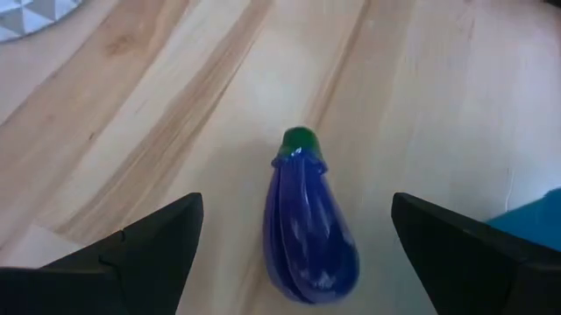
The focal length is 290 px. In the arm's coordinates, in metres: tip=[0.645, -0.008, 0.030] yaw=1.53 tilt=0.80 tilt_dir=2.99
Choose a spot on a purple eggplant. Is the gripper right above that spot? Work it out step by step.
Purple eggplant: at (308, 223)
Where the gripper would land: (306, 205)
Gap right in the image ≈ 0.000 m
Gap up in the image ≈ -0.007 m
Image right, in the arm's axes = (cos(yaw), sin(yaw)) = (cos(1.53), sin(1.53)) = (0.041, 0.999)
Image up, in the arm's axes = (-sin(yaw), cos(yaw)) = (-0.999, 0.041)
Move = gap right × image right + gap up × image up = 0.000 × (0.041, 0.999) + (-0.007) × (-0.999, 0.041) = (0.007, 0.000) m
Target = tip + move = (0.645, -0.008) + (0.007, 0.000) = (0.652, -0.008) m
Distance to move = √(0.007² + 0.000²) = 0.007 m
Lined up (within 0.02 m)? 0.007 < 0.02, so yes
